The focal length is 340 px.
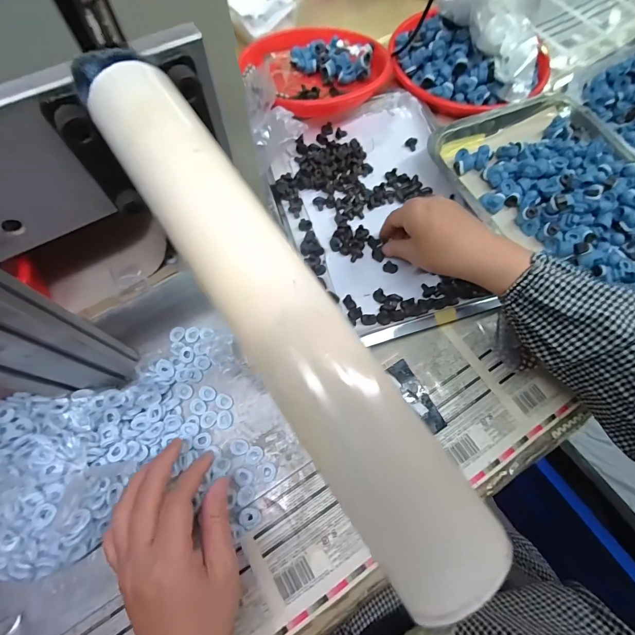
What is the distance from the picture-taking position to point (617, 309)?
0.847 feet

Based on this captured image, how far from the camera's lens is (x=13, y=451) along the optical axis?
274mm

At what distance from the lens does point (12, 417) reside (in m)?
0.281

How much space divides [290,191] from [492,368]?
320 millimetres

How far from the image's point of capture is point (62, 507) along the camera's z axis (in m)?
0.265

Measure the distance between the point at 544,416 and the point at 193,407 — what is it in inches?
13.97

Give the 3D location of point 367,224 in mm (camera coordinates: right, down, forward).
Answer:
(64, -119, 442)

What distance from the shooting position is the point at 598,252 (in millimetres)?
391

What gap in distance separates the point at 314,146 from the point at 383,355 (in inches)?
12.06

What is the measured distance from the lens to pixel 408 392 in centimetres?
35.5

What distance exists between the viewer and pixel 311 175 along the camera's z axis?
45.0 centimetres

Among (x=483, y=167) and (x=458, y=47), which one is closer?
(x=483, y=167)

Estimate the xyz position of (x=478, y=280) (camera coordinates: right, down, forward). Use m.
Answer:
(0.147, -0.034, 0.313)

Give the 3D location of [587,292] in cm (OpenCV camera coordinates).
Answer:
(21.1, -2.0, 26.9)

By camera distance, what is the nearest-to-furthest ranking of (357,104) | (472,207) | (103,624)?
(103,624) → (472,207) → (357,104)

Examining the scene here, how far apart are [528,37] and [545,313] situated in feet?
1.398

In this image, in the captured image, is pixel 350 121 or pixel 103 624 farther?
pixel 350 121

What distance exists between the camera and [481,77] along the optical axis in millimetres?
492

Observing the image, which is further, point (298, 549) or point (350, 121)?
point (350, 121)

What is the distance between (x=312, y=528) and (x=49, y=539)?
208 millimetres

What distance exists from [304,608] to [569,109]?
681 millimetres

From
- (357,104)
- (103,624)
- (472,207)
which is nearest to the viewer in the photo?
(103,624)

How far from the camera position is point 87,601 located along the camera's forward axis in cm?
29.3
